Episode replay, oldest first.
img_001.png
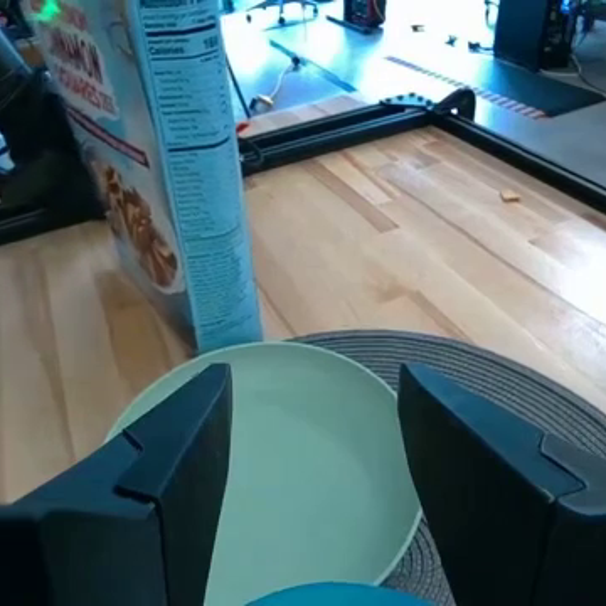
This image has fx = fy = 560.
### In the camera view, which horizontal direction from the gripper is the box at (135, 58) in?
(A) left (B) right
A

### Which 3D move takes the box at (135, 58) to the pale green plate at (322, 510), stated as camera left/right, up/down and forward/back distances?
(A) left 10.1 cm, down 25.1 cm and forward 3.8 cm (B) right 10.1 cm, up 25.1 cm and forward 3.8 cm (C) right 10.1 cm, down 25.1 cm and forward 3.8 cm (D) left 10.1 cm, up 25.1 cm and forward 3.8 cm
C

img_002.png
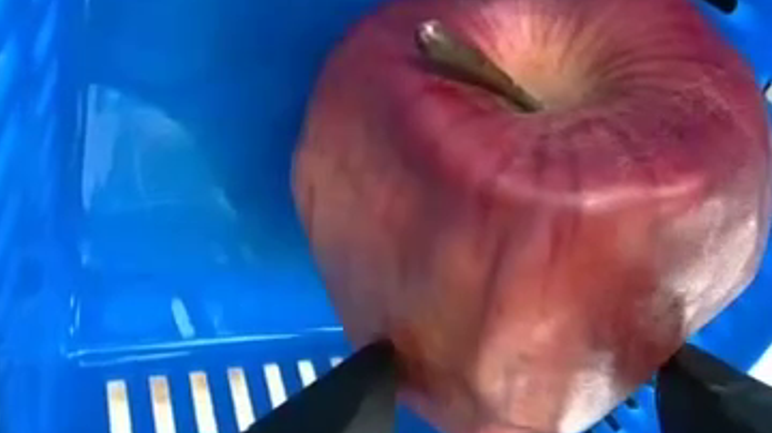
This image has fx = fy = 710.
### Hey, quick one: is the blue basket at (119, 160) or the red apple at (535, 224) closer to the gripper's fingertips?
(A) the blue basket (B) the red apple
B

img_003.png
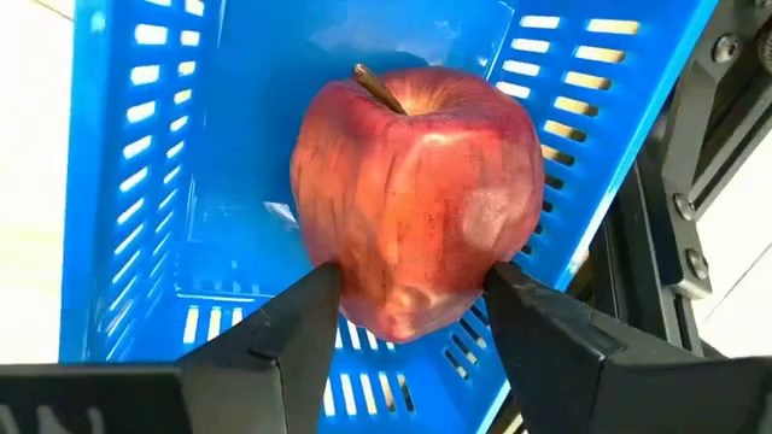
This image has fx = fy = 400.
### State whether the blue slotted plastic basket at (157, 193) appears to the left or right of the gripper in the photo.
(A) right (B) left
B

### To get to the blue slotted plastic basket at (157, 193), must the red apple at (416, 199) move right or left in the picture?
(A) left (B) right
A

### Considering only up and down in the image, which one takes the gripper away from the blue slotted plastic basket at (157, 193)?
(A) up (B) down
B

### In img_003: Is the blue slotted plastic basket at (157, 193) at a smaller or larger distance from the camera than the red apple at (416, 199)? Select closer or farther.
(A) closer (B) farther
B

